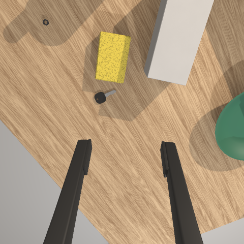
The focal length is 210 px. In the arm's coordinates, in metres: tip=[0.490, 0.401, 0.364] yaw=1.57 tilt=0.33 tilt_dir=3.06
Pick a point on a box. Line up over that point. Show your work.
Box: at (176, 39)
Where the gripper would land: (124, 70)
Offset right in the image: about 0.086 m
Offset up in the image: about 0.059 m
Image right, in the arm's axes = (cos(yaw), sin(yaw)) = (cos(1.57), sin(1.57)) = (0.001, 1.000)
Image up, in the arm's axes = (-sin(yaw), cos(yaw)) = (-1.000, 0.001)
Move = offset right * image right + offset up * image up = 0.086 * (0.001, 1.000) + 0.059 * (-1.000, 0.001) = (-0.059, 0.086) m
Goal = tip + move = (0.490, 0.401) + (-0.059, 0.086) = (0.431, 0.487) m
Distance to move = sqrt((-0.059)^2 + 0.086^2) = 0.104 m
Lined up to begin with (within 0.02 m)? 0.104 >= 0.02, so no
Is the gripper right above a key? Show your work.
Key: at (102, 96)
Where the gripper would land: (124, 70)
Offset right in the image: about -0.045 m
Offset up in the image: about -0.060 m
Image right, in the arm's axes = (cos(yaw), sin(yaw)) = (cos(1.57), sin(1.57)) = (0.001, 1.000)
Image up, in the arm's axes = (-sin(yaw), cos(yaw)) = (-1.000, 0.001)
Move = offset right * image right + offset up * image up = -0.045 * (0.001, 1.000) + (-0.060) * (-1.000, 0.001) = (0.060, -0.045) m
Goal = tip + move = (0.490, 0.401) + (0.060, -0.045) = (0.550, 0.356) m
Distance to move = sqrt(0.060^2 + (-0.045)^2) = 0.075 m
Lined up (within 0.02 m)? 0.075 >= 0.02, so no
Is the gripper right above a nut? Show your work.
Nut: at (44, 22)
Where the gripper would land: (124, 70)
Offset right in the image: about -0.154 m
Offset up in the image: about 0.083 m
Image right, in the arm's axes = (cos(yaw), sin(yaw)) = (cos(1.57), sin(1.57)) = (0.001, 1.000)
Image up, in the arm's axes = (-sin(yaw), cos(yaw)) = (-1.000, 0.001)
Move = offset right * image right + offset up * image up = -0.154 * (0.001, 1.000) + 0.083 * (-1.000, 0.001) = (-0.083, -0.154) m
Goal = tip + move = (0.490, 0.401) + (-0.083, -0.154) = (0.407, 0.247) m
Distance to move = sqrt((-0.083)^2 + (-0.154)^2) = 0.175 m
Lined up (within 0.02 m)? 0.175 >= 0.02, so no
